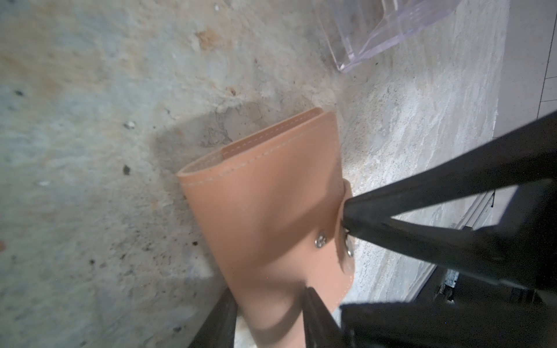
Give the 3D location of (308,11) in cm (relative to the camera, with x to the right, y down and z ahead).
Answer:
(2.1, -8.4, 10.1)

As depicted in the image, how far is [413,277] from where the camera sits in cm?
24.0

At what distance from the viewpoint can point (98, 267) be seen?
0.214ft

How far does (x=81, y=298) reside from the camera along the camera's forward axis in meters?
0.064

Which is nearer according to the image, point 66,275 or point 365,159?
point 66,275

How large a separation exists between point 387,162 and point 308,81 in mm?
107

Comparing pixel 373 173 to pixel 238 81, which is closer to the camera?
pixel 238 81

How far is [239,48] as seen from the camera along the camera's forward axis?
0.083 metres

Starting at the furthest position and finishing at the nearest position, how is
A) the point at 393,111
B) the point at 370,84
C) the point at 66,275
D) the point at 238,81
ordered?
1. the point at 393,111
2. the point at 370,84
3. the point at 238,81
4. the point at 66,275

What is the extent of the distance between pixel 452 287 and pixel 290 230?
344 mm

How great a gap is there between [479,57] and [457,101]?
0.090 meters

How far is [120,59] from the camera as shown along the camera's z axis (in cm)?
6.2

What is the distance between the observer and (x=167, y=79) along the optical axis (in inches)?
2.75

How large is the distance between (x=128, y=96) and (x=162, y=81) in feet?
0.040

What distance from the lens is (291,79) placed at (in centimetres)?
10.0

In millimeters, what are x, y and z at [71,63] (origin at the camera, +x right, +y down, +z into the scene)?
(-57, -33, 56)

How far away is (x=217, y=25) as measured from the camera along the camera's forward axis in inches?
3.04
